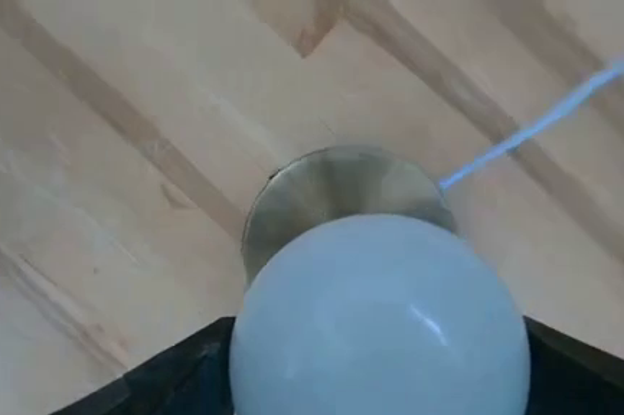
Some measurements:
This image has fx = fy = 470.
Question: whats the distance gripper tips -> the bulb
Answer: 2.8 centimeters

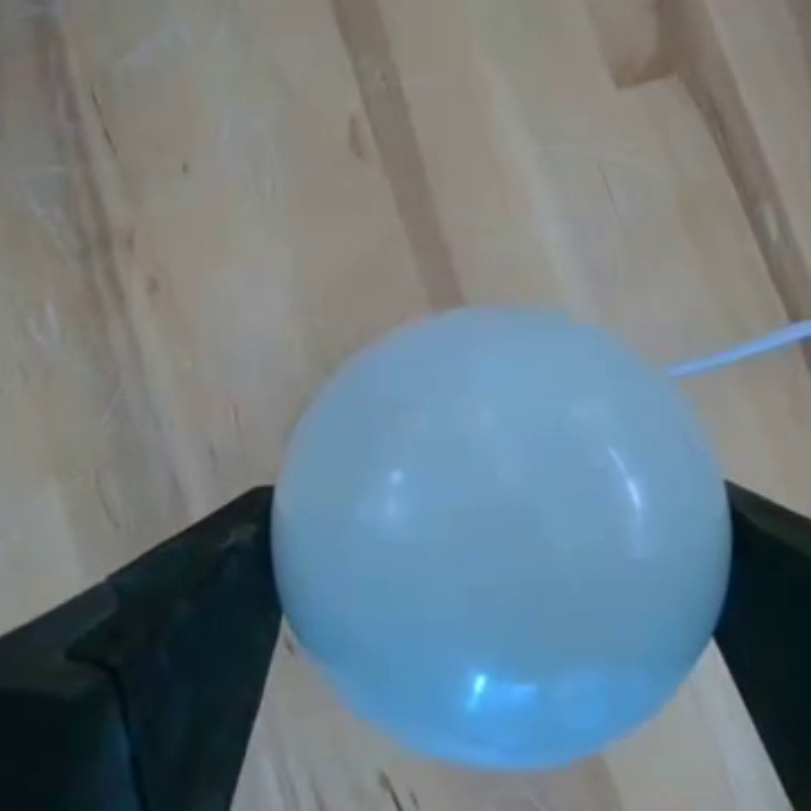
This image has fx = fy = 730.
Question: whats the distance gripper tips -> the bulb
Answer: 2.5 centimeters

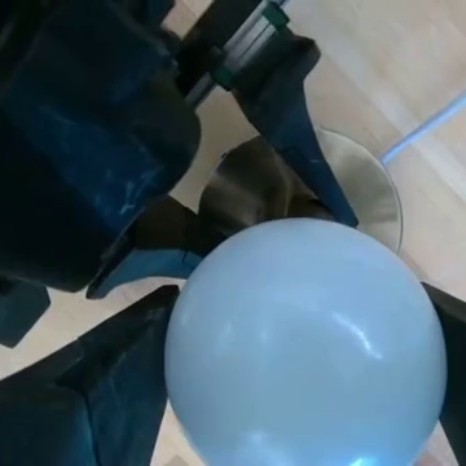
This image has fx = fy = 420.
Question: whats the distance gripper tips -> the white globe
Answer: 3.6 centimeters

